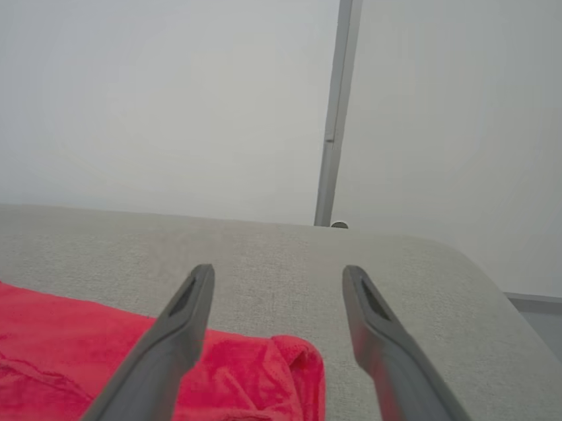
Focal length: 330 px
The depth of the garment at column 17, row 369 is 8 in.
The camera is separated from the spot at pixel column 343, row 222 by 29 in.
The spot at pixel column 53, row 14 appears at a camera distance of 22 in.
